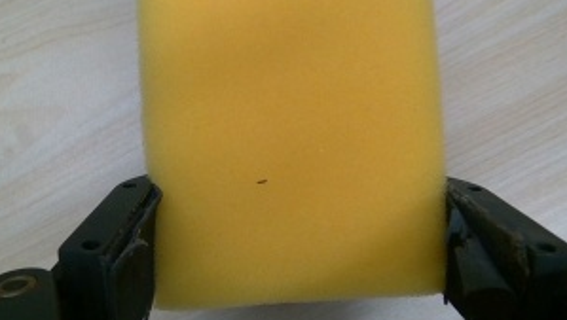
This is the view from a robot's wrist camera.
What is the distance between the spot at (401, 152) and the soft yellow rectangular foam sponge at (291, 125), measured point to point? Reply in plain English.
As the crow flies, the spot at (401, 152) to the soft yellow rectangular foam sponge at (291, 125) is 1.0 inches.

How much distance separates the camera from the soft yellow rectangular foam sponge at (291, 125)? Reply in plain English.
The distance from the camera to the soft yellow rectangular foam sponge at (291, 125) is 3.7 inches.

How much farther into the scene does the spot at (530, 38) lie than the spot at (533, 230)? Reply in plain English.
The range offset of the spot at (530, 38) beyond the spot at (533, 230) is 3.4 inches.

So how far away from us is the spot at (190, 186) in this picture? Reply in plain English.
The spot at (190, 186) is at a depth of 3.6 inches.

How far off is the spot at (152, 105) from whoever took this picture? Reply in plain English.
The z-distance from the camera to the spot at (152, 105) is 3.7 inches.

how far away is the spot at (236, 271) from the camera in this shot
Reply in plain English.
The camera's distance to the spot at (236, 271) comes out to 3.5 inches.

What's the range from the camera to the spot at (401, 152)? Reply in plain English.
The picture puts the spot at (401, 152) at a depth of 3.7 inches.

